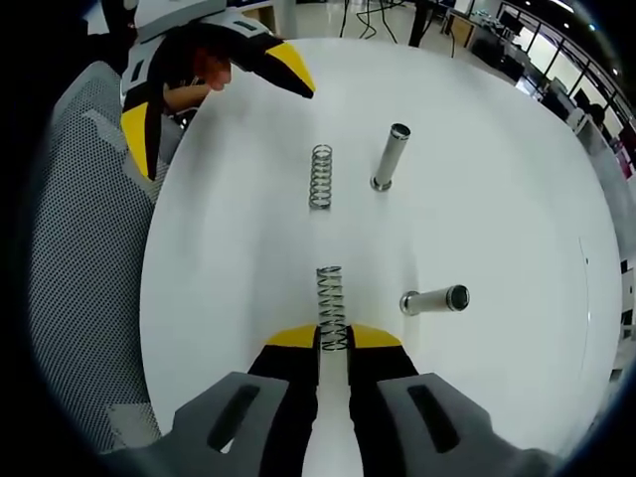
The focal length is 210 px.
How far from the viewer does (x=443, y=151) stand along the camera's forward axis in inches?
6.97

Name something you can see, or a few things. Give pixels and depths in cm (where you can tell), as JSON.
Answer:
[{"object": "held spring", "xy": [330, 299], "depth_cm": 13.0}, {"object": "grey mesh chair", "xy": [89, 249]}]

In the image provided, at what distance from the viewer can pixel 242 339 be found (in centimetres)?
11.9

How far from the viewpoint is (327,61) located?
24.5cm

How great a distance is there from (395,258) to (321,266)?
51 mm

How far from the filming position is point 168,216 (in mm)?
151

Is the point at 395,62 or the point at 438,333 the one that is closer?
the point at 438,333

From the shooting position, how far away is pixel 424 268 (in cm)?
13.7

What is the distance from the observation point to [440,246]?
14.2cm

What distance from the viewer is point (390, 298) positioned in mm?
130

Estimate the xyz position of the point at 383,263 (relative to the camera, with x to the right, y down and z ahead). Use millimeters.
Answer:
(38, 20, 138)

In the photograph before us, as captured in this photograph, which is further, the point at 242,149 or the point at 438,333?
the point at 242,149

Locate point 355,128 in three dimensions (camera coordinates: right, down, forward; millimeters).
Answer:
(27, -101, 184)

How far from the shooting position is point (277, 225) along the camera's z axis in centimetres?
14.8

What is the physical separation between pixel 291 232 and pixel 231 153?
10.3cm

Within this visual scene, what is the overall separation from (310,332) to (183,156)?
212 millimetres

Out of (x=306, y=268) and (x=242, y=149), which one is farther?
(x=242, y=149)

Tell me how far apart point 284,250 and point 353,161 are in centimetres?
9.2
